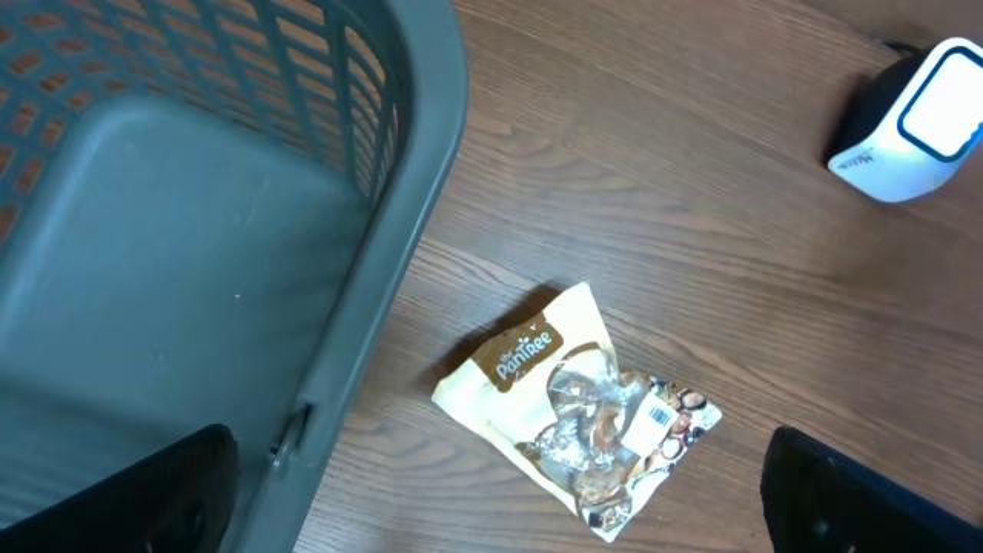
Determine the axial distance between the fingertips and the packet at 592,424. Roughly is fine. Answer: 25cm.
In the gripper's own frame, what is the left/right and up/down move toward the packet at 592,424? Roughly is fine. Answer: Right: 8cm, down: 22cm.
